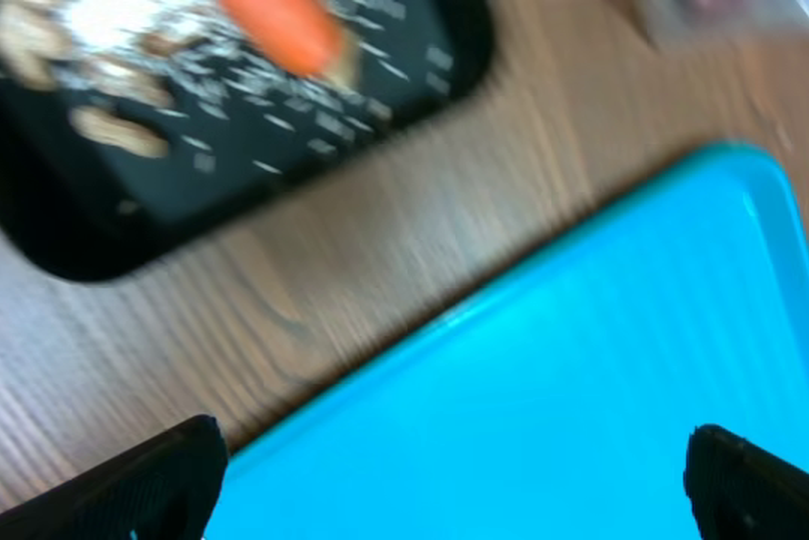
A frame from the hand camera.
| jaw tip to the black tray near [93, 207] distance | 18 cm |
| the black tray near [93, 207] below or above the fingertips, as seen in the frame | Above |
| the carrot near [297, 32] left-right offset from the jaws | Left: 6 cm |
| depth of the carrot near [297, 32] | 17 cm |
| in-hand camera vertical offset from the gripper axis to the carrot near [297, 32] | Up: 7 cm |
